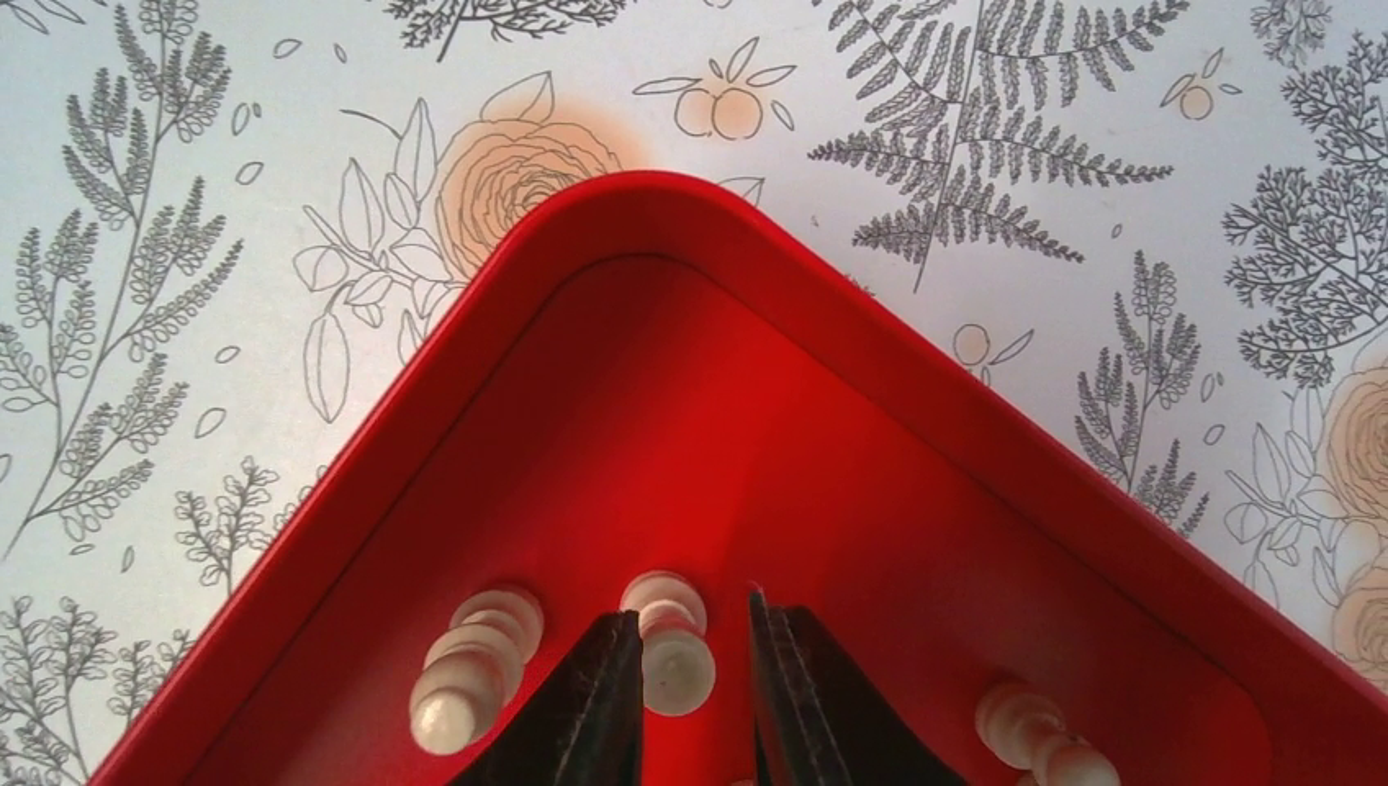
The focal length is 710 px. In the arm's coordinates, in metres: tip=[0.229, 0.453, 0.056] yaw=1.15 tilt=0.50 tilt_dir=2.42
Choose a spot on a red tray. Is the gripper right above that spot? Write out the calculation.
Red tray: pixel (662, 408)
Going straight down, the gripper lands at: (695, 613)
Gap right in the picture ≈ -0.004 m
Gap up in the picture ≈ 0.033 m
Picture right, in the arm's axes = (cos(yaw), sin(yaw)) = (cos(1.15), sin(1.15)) = (0.408, 0.913)
Picture up, in the arm's axes = (-sin(yaw), cos(yaw)) = (-0.913, 0.408)
Move = gap right * picture right + gap up * picture up = -0.004 * (0.408, 0.913) + 0.033 * (-0.913, 0.408) = (-0.032, 0.010) m
New position = tip + move = (0.229, 0.453) + (-0.032, 0.010) = (0.197, 0.463) m
Distance to move = sqrt((-0.032)^2 + 0.010^2) = 0.034 m
Lined up (within 0.02 m)? 0.034 >= 0.02, so no
